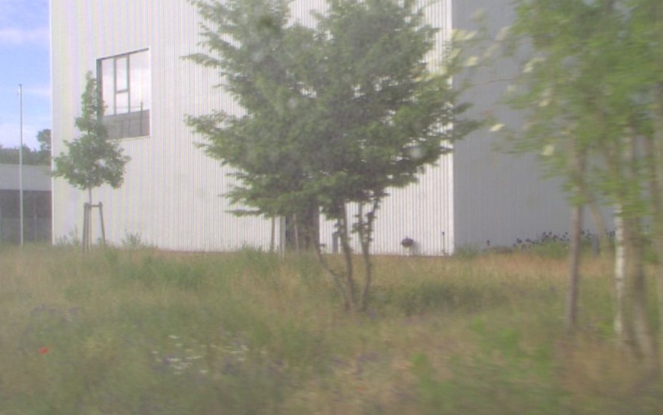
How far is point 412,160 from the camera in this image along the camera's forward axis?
29.1 feet

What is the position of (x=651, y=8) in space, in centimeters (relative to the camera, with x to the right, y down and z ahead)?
(168, -100, 397)

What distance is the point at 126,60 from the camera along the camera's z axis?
41.2 meters

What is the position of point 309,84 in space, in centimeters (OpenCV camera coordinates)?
(-25, -138, 907)

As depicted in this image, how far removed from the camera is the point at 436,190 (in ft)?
93.1

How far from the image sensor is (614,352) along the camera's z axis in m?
5.16

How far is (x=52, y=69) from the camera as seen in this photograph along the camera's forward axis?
142ft

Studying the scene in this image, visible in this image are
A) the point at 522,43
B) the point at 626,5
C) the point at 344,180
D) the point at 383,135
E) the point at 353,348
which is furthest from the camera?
the point at 383,135

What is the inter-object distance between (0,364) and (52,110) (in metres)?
39.4

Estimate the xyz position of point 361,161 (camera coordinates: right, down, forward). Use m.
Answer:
(0.37, -0.53, 9.20)

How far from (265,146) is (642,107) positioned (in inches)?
204

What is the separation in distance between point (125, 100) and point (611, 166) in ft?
127

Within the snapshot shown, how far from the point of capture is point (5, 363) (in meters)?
6.51

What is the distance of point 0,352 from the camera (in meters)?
6.74

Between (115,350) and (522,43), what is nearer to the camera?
(522,43)

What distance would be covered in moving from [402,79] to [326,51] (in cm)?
96

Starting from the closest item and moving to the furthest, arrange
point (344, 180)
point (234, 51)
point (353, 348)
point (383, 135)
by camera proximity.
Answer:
1. point (353, 348)
2. point (344, 180)
3. point (383, 135)
4. point (234, 51)

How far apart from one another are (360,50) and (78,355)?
15.6 ft

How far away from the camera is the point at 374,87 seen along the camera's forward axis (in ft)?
29.5

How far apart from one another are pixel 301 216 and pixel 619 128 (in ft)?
18.8

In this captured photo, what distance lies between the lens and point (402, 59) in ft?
28.4

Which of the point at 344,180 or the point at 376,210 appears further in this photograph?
the point at 376,210
